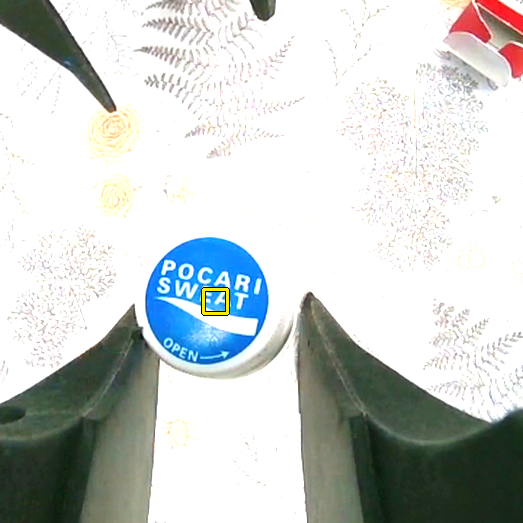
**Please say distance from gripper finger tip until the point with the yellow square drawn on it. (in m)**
0.041m.

